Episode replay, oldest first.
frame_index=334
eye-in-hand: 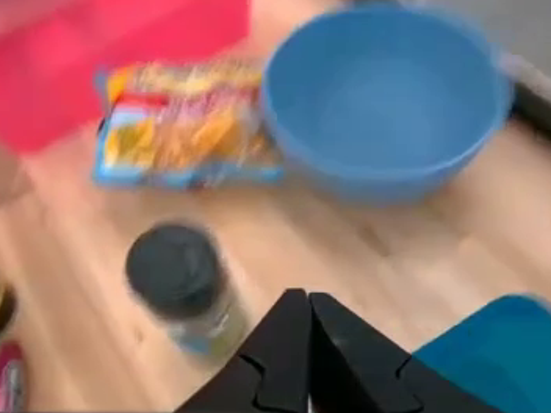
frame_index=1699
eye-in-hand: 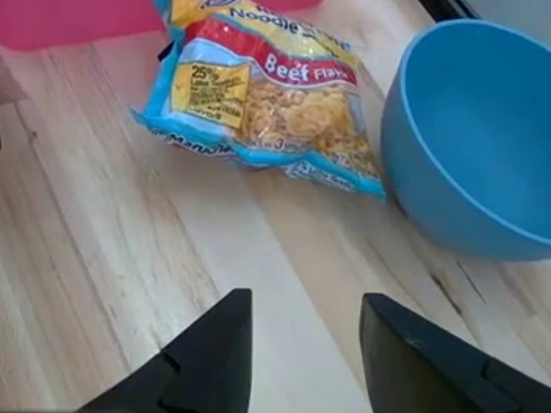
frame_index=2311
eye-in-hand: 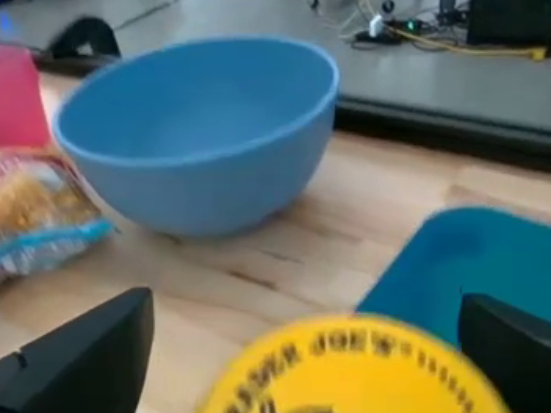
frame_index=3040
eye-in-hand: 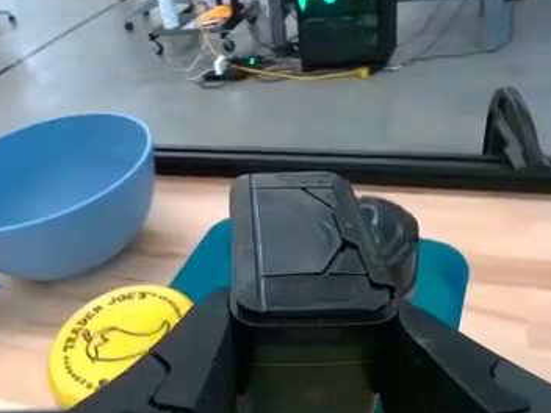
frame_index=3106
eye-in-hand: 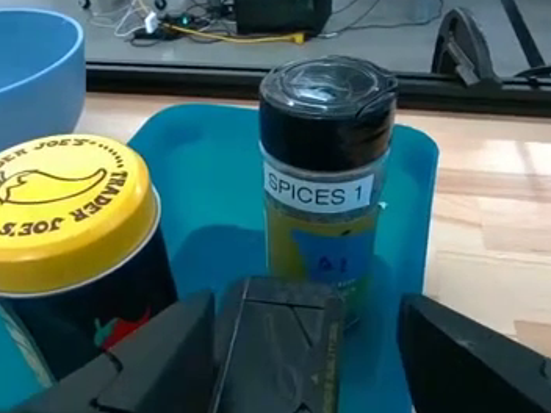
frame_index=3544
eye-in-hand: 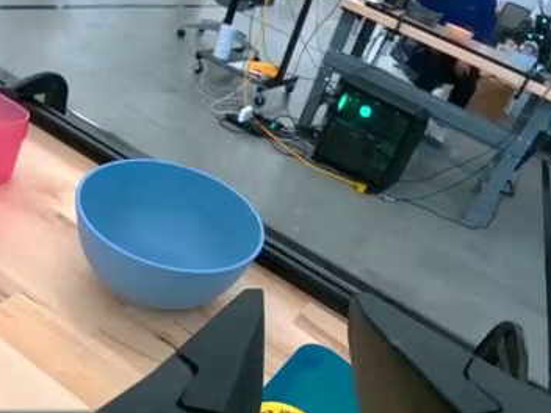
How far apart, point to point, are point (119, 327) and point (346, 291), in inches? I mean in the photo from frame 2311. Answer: About 6.7 in
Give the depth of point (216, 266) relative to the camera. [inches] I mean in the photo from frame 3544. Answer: About 17.2 in
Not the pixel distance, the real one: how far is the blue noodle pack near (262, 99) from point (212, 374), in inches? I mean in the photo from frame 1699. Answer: About 8.5 in
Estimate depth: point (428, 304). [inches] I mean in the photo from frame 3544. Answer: About 86.9 in
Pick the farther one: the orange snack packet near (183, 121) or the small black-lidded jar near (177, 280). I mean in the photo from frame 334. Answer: The orange snack packet
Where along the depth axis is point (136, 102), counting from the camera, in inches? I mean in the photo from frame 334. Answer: About 14.0 in
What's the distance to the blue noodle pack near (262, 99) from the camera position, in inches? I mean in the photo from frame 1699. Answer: About 10.5 in
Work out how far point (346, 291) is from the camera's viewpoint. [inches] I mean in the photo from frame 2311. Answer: About 9.5 in
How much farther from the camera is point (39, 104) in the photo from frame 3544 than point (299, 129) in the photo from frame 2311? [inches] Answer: 14.4 in
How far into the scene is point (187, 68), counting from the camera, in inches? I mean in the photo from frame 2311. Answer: About 13.1 in
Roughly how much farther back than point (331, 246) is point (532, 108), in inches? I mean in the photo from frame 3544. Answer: About 20.9 in
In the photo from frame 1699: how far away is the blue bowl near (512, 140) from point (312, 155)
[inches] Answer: About 6.2 in
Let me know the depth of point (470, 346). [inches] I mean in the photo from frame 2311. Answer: About 3.9 in
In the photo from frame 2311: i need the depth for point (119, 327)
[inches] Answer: About 3.4 in
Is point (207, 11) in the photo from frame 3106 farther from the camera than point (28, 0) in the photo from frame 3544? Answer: No
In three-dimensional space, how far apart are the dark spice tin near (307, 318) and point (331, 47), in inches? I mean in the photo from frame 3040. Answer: About 113.1 in
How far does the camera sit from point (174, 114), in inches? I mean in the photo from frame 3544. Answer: About 114.2 in
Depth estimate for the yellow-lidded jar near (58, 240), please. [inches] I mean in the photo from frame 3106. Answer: About 4.2 in
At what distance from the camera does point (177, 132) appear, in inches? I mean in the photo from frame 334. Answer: About 13.8 in
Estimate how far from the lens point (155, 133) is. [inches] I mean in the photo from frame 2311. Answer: About 12.9 in
